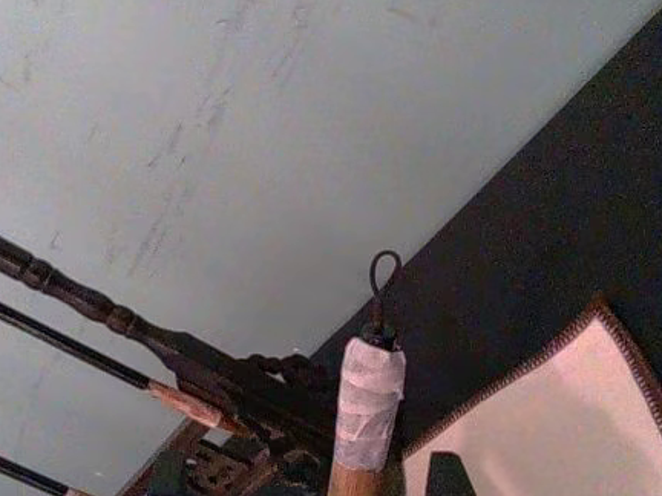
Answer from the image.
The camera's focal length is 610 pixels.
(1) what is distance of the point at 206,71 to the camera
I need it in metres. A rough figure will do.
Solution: 0.36 m
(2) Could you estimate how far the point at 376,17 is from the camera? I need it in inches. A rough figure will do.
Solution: 14 in
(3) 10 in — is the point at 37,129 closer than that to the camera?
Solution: nope
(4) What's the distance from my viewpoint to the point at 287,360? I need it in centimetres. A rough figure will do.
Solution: 31 cm
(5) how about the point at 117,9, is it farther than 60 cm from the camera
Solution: nope
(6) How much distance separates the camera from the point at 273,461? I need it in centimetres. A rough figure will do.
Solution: 27 cm
